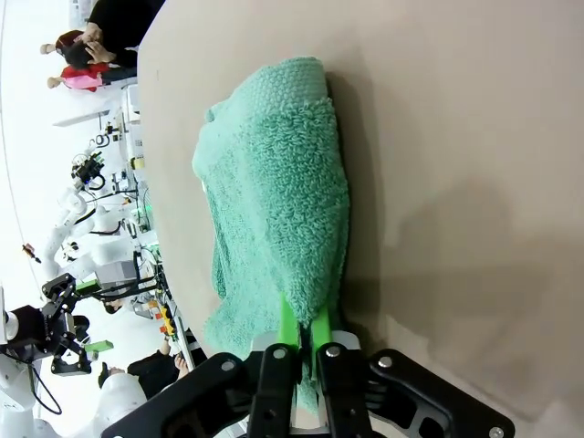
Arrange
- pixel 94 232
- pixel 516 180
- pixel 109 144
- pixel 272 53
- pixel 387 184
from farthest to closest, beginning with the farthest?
pixel 109 144 > pixel 94 232 > pixel 272 53 > pixel 387 184 > pixel 516 180

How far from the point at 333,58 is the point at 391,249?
88mm

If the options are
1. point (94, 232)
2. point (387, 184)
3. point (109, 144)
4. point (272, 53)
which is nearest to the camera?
point (387, 184)

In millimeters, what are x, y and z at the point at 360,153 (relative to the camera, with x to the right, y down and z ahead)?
(29, -30, 136)

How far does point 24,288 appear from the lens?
147.51 inches

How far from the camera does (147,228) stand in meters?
1.98

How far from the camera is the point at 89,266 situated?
1.54 m

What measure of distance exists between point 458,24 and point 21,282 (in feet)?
18.29

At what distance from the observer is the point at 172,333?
182.7cm

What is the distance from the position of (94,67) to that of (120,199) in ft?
6.74

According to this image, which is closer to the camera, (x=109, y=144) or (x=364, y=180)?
(x=364, y=180)

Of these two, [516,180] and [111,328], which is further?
[111,328]

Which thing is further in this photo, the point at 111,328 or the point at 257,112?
the point at 111,328

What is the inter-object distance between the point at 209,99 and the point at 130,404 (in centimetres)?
72.3

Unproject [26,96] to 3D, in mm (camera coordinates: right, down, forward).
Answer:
(-3762, -1798, 3301)

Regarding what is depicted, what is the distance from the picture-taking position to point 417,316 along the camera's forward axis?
0.13 meters

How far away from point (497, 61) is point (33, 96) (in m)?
5.27

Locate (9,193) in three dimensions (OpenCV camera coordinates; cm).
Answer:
(-405.8, -43.1, 346.8)

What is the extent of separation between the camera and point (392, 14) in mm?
103

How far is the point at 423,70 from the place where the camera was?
10.0 centimetres

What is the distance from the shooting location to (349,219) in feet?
0.50

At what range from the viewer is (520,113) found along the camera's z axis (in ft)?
0.25

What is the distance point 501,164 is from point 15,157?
5.30 metres
